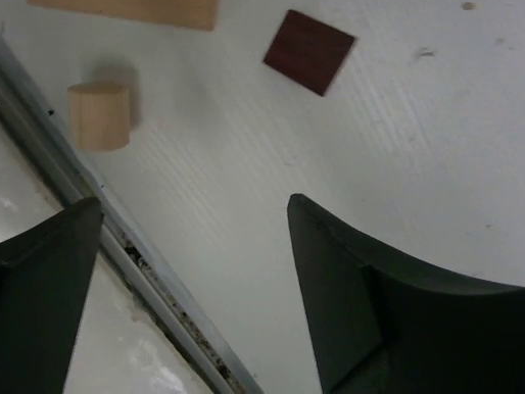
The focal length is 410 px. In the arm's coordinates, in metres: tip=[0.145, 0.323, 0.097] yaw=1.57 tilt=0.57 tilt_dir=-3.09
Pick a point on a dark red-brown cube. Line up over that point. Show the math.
Dark red-brown cube: pixel (306, 51)
Spot straight below the gripper: (204, 145)
Gap right in the picture ≈ 0.050 m
Gap up in the picture ≈ 0.051 m
Picture right, in the arm's axes = (cos(yaw), sin(yaw)) = (cos(1.57), sin(1.57)) = (0.001, 1.000)
Picture up, in the arm's axes = (-sin(yaw), cos(yaw)) = (-1.000, 0.001)
Move = gap right × picture right + gap up × picture up = 0.050 × (0.001, 1.000) + 0.051 × (-1.000, 0.001) = (-0.051, 0.050) m
New position = tip + move = (0.145, 0.323) + (-0.051, 0.050) = (0.094, 0.373) m
Length of the move = √((-0.051)² + 0.050²) = 0.071 m
Lined up before the move (within 0.02 m)? 0.071 ≥ 0.02, so no
